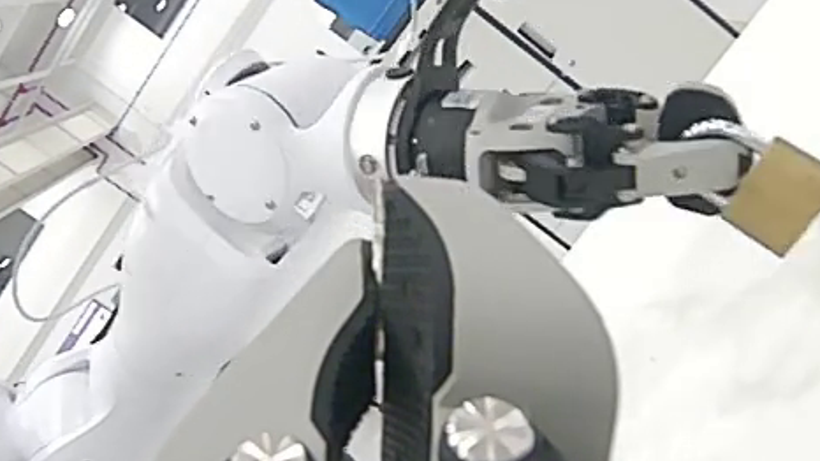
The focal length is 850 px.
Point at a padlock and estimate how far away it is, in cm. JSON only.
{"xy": [785, 194], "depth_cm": 34.1}
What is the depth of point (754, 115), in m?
0.563
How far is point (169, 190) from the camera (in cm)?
48.7
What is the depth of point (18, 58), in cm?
629.5
